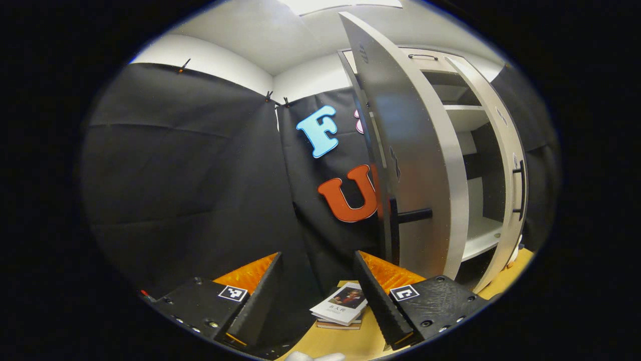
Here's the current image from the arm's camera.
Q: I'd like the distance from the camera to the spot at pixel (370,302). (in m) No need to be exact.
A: 0.08 m
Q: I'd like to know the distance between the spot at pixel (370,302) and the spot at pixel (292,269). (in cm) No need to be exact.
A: 94 cm
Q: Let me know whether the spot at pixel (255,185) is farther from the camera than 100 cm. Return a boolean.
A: false
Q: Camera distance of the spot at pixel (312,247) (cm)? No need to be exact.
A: 101 cm
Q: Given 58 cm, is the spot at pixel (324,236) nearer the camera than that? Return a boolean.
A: false
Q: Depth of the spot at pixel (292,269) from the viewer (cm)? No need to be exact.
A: 84 cm
